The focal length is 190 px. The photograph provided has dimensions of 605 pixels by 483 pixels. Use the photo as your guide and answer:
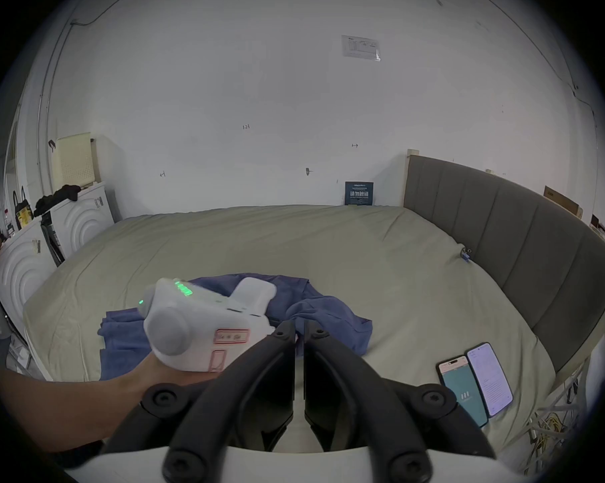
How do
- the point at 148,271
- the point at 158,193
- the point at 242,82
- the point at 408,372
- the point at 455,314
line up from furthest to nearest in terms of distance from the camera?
the point at 158,193, the point at 242,82, the point at 148,271, the point at 455,314, the point at 408,372

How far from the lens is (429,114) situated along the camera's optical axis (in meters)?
0.832

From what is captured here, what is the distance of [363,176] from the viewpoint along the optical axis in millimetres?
1047

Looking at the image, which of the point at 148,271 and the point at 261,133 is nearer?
the point at 148,271

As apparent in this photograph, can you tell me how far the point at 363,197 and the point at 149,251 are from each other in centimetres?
115.3

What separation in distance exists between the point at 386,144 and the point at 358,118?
22.2 cm

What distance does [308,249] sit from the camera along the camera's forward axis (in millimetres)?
603

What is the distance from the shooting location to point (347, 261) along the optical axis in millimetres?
538

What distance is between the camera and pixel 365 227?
0.735 meters

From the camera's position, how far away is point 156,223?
88.7 centimetres

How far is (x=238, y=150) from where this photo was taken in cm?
97.0

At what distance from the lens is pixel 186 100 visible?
31.22 inches

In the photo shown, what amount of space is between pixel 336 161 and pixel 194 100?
944 millimetres

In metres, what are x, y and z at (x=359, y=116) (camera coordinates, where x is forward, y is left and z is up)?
(0.882, -0.321, 0.699)

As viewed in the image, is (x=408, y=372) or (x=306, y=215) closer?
(x=408, y=372)

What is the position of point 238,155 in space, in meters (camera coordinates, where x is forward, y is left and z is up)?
(0.984, 0.367, 0.498)

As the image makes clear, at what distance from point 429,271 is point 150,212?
1.688 metres

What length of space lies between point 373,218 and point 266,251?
511 mm

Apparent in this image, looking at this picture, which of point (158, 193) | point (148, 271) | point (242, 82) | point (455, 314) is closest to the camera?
point (455, 314)

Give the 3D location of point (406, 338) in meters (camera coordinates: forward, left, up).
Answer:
(0.306, -0.206, -0.190)

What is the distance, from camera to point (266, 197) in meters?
1.107

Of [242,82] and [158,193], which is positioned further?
[158,193]

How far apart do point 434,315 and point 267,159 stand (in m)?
1.042
